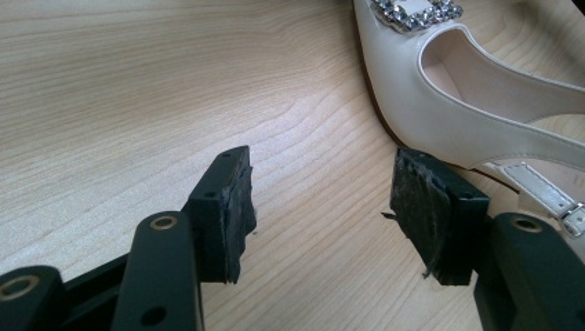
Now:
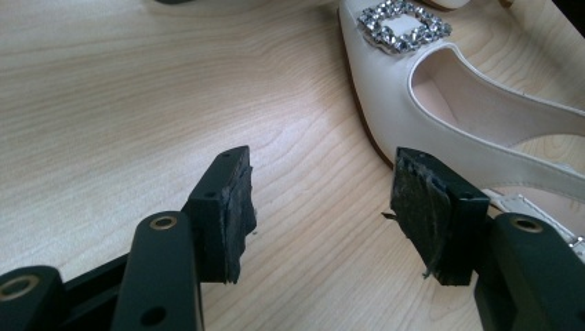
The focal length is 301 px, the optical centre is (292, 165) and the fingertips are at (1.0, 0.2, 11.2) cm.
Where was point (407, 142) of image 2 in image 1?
[416, 120]
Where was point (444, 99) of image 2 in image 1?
[454, 83]
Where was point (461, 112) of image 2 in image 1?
[470, 95]
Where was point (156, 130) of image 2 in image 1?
[175, 95]
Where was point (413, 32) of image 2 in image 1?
[424, 12]
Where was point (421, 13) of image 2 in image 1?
out of view
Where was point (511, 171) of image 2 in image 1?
[516, 144]
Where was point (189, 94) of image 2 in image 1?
[207, 64]
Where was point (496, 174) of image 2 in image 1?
[501, 147]
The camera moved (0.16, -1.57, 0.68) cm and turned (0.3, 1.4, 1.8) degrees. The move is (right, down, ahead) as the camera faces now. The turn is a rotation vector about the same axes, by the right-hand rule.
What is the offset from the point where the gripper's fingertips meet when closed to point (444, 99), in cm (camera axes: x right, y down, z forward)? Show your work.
In image 1: (454, 83)
Lens distortion: small, but the parallax is too slight for a reliable depth
Estimated depth ≈ 21.3 cm
Right of the camera = (x - centre x) × depth / focal length = (444 - 292) × 21.3 / 301 = 10.8 cm
Down from the camera = (y - centre y) × depth / focal length = (99 - 165) × 21.3 / 301 = -4.7 cm
From the fingertips = (right, down, depth) - fingertips = (10.8, -4.7, 21.3) - (1.0, 0.2, 11.2) = (9.8, -4.9, 10.1) cm
Between the fingers? no
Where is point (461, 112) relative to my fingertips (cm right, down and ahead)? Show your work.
In image 1: (470, 95)
Lens distortion: small
With the camera's turn undone = (470, 95) rotated by (-0.3, -1.4, -1.8) degrees = (458, 92)
Disparity in y = 92 - 112 = -20 px
Pixels from centre = 92 - 165 = -73 px
Depth = (focal length × move down - pixels from centre × move ahead) / disparity = (301 × (-1.57) - (-73) × 0.68) / (-20) = (-472.57 - (-49.64)) / (-20) = -422.93 / (-20) = 21.1 cm
Right of the camera ≈ 12.0 cm
Down from the camera ≈ -3.8 cm
From the fingertips = (right, down, depth) - fingertips = (12.0, -3.8, 21.1) - (1.0, 0.2, 11.2) = (11.0, -4.0, 9.9) cm
Between the fingers? no
